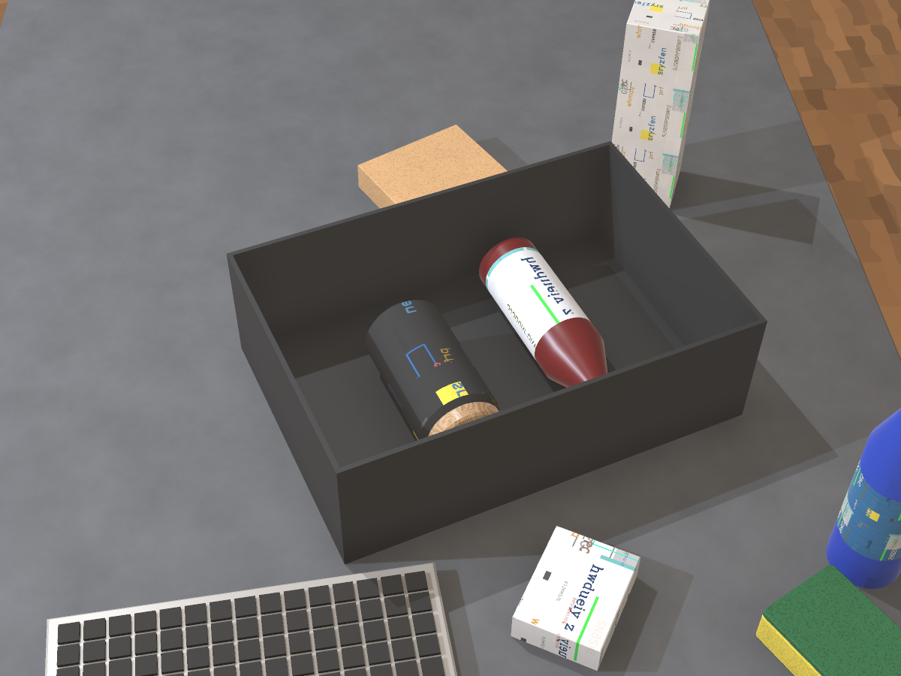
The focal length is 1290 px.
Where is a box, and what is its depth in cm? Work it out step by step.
Pixel: (575, 597)
Opposite edges: (551, 652), (597, 541)
Apparent size = sqrt((597 - 551)^2 + (652 - 541)^2) = 120 px
Actual size: about 9.5 cm
Depth = focal length * actual size / apparent size = 1290 * 9.5 / 120 = 102.1 cm
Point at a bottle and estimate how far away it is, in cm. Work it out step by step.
Pixel: (543, 312)
Opposite edges: (517, 332), (571, 295)
Apparent size = sqrt((571 - 517)^2 + (332 - 295)^2) = 65 px
Actual size: about 5.9 cm
Depth = focal length * actual size / apparent size = 1290 * 5.9 / 65 = 117.1 cm
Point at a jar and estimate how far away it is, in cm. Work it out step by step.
Pixel: (427, 369)
Opposite edges: (390, 390), (462, 348)
Apparent size = sqrt((462 - 390)^2 + (390 - 348)^2) = 83 px
Actual size: about 7.1 cm
Depth = focal length * actual size / apparent size = 1290 * 7.1 / 83 = 110.3 cm
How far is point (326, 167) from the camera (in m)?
1.384
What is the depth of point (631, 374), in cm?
103.3
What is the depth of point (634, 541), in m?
1.060
